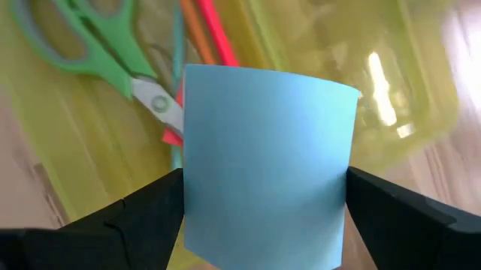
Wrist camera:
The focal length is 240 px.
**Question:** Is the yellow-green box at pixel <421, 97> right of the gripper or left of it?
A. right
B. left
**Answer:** A

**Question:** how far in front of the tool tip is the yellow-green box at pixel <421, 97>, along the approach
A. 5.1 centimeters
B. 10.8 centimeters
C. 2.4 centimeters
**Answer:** B

